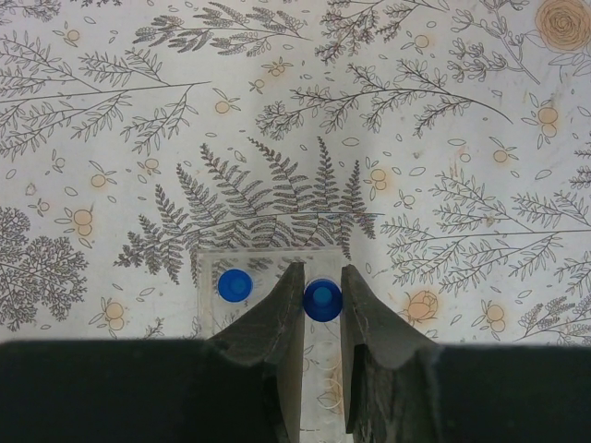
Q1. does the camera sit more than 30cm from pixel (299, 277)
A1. no

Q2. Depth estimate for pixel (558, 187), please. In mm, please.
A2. 237

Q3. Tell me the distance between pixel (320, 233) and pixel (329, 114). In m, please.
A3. 0.07

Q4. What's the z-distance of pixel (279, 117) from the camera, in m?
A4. 0.25

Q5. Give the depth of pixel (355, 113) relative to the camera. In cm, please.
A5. 25

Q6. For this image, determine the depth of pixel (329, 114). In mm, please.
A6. 251

